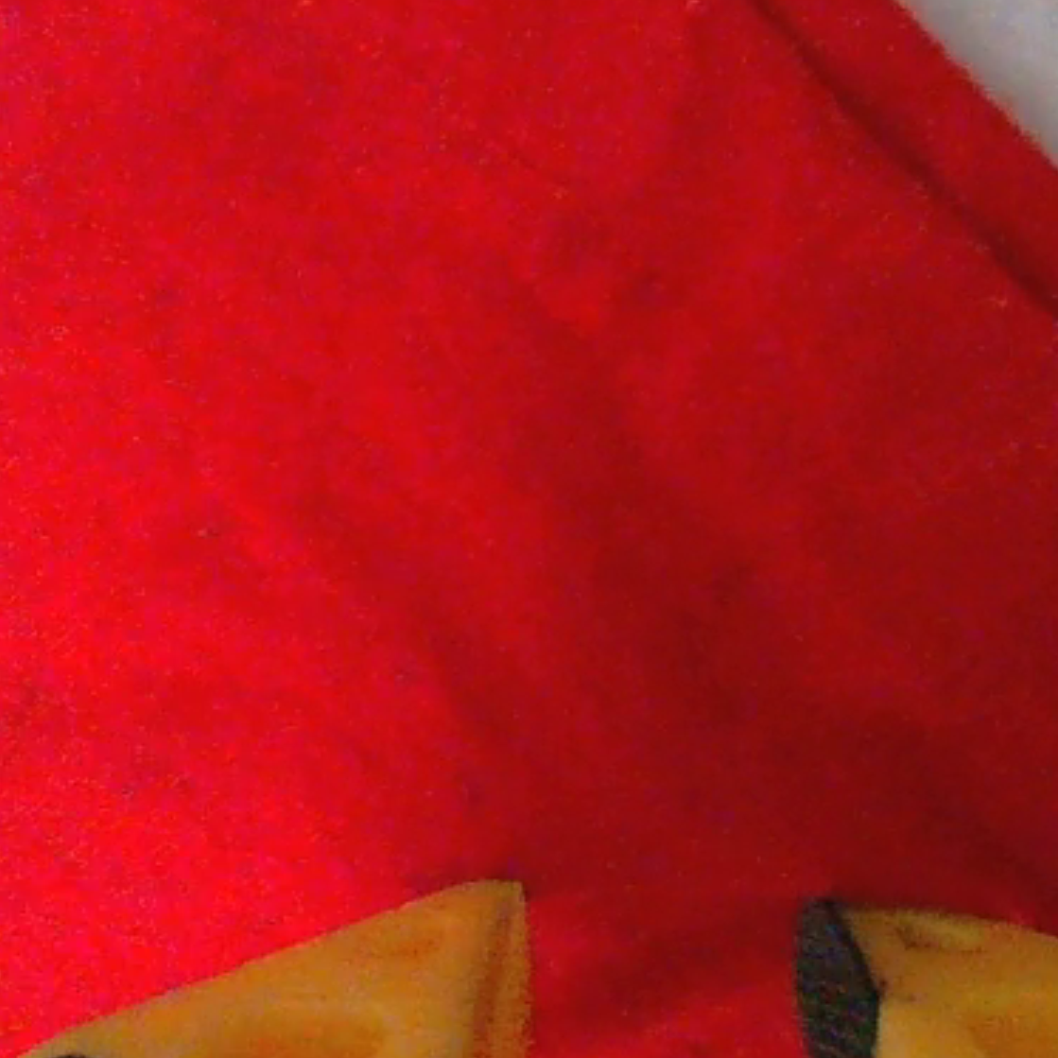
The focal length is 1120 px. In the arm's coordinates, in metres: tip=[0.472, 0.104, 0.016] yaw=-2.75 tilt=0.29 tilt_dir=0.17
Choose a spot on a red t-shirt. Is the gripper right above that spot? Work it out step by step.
Red t-shirt: pixel (469, 347)
Where the gripper would land: (672, 937)
Error right in the image ≈ -0.015 m
Error up in the image ≈ 0.050 m
Image right, in the arm's axes = (cos(yaw), sin(yaw)) = (cos(-2.75), sin(-2.75)) = (-0.924, -0.382)
Image up, in the arm's axes = (-sin(yaw), cos(yaw)) = (0.382, -0.924)
Move = error right × image right + error up × image up = -0.015 × (-0.924, -0.382) + 0.050 × (0.382, -0.924) = (0.033, -0.040) m
New position = tip + move = (0.472, 0.104) + (0.033, -0.040) = (0.505, 0.064) m
Distance to move = √(0.033² + (-0.040)²) = 0.052 m
Lined up (within 0.02 m)? 0.052 ≥ 0.02, so no
